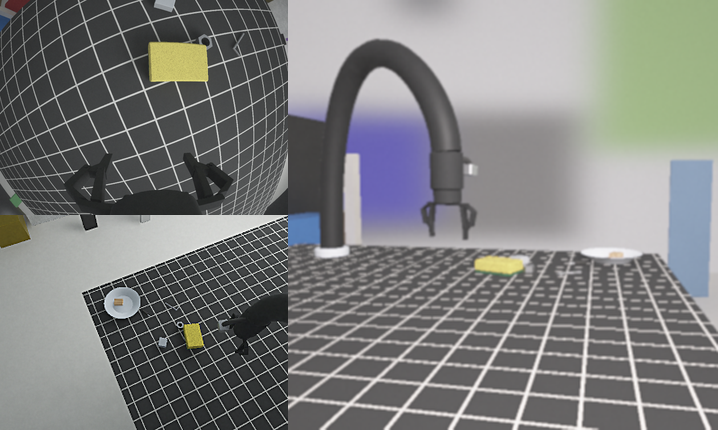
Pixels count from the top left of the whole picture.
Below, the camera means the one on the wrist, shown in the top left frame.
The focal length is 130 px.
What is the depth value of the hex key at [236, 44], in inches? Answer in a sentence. The camera is separated from the hex key at [236, 44] by 7.6 inches.
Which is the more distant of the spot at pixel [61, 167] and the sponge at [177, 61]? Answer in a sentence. In this photo, of the spot at pixel [61, 167] and the sponge at [177, 61], the more distant one is the spot at pixel [61, 167].
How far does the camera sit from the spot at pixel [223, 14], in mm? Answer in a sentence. The camera is separated from the spot at pixel [223, 14] by 186 millimeters.
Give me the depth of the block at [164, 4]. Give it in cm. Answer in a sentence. The z-distance from the camera to the block at [164, 4] is 17.0 centimeters.
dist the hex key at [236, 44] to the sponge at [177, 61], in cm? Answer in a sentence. The distance of the hex key at [236, 44] from the sponge at [177, 61] is about 15.1 centimeters.
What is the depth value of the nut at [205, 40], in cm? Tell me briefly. The nut at [205, 40] is at a depth of 19.2 centimeters.
